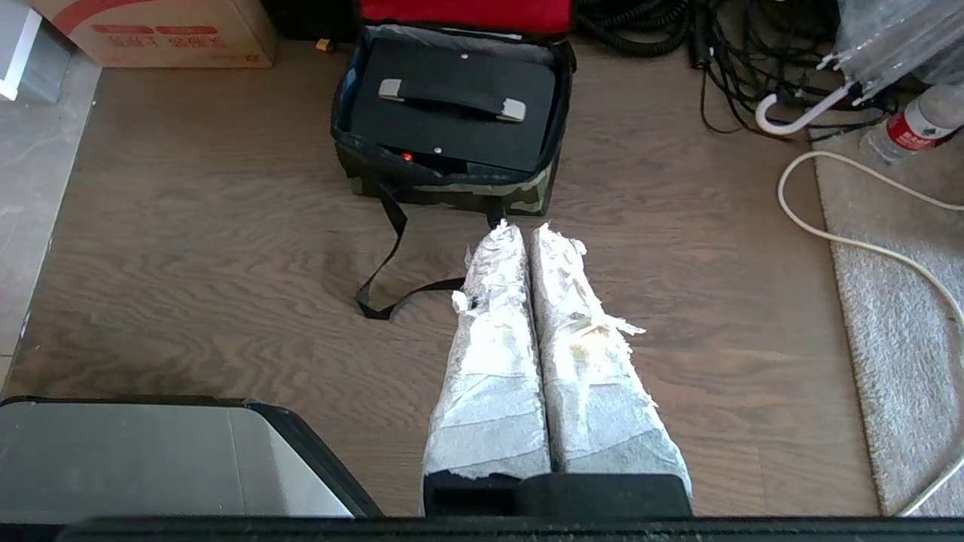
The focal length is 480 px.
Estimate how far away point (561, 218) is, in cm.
74.0
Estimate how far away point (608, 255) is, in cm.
72.5
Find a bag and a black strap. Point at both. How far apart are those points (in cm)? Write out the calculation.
Bag: at (443, 130), depth ≈ 63.0 cm
Black strap: at (493, 202), depth ≈ 65.0 cm
Offset across the image ≈ 11.2 cm
Depth offset = 65.0 − 63.0 = 2.0 cm
Total distance = √(offset across the image² + depth offset²) = √(11.2² + 2.0²) = 11.4 cm
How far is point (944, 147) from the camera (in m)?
0.763
